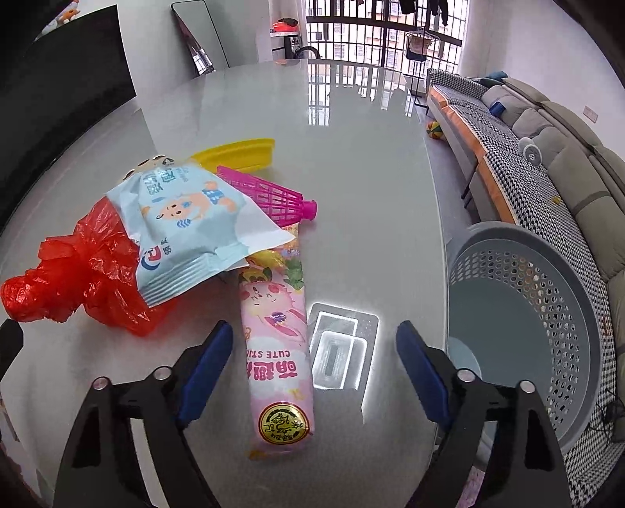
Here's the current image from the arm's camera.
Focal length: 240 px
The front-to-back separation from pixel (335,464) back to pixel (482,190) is 87 centimeters.
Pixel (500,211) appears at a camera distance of 75 centimeters.
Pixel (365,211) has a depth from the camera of 18 centimeters.
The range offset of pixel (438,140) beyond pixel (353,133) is 151 centimeters.
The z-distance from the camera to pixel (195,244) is 8 centimeters.
